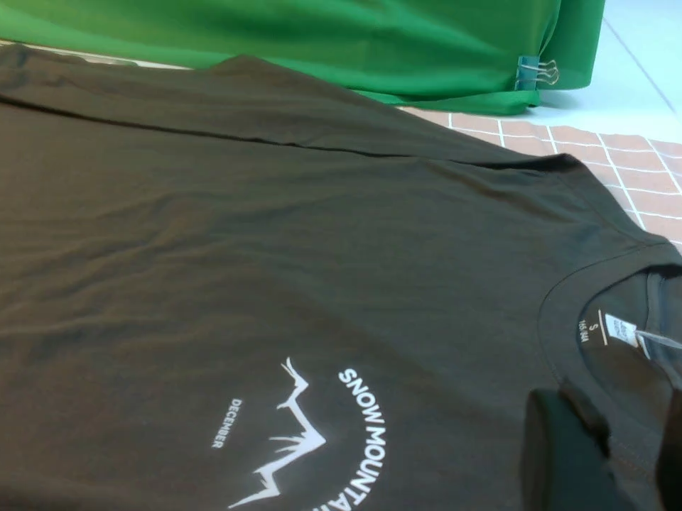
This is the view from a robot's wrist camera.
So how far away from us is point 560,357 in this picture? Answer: 0.36 metres
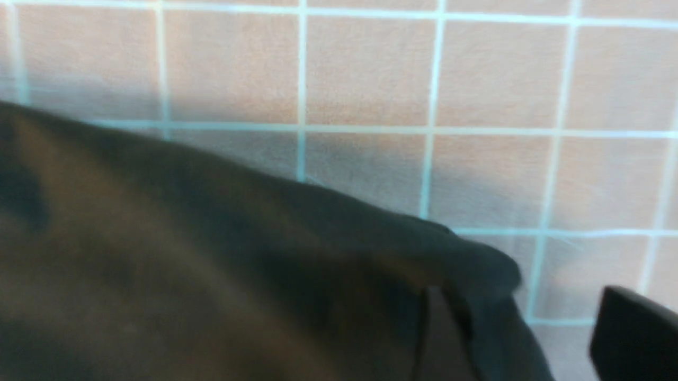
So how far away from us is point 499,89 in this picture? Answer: 0.17 metres
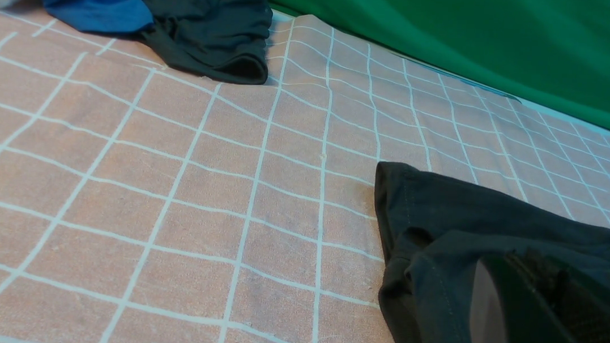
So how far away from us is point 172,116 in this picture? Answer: 0.38 metres
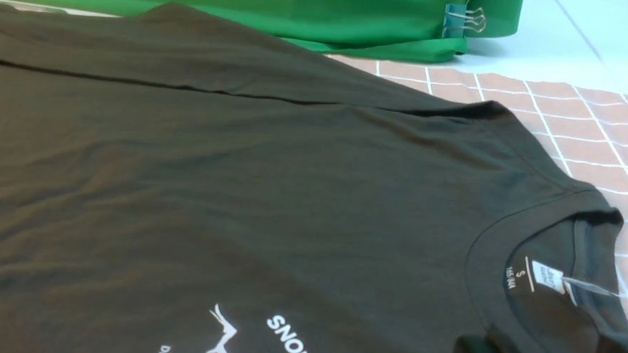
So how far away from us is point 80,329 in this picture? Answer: 0.32 metres
